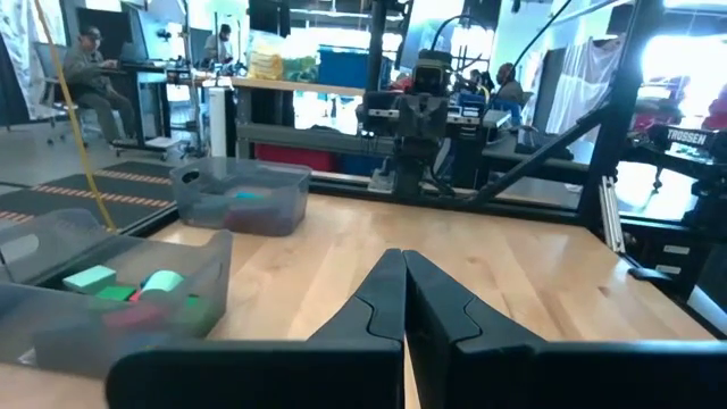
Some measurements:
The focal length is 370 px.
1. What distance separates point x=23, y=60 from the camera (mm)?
4201 mm.
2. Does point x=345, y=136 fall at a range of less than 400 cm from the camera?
Yes.
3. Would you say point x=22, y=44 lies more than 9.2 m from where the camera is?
No.
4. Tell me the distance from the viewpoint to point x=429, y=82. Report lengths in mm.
574 mm.
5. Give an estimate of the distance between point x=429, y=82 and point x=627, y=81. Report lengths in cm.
37.5 cm.
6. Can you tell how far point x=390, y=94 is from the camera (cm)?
58.1 cm.
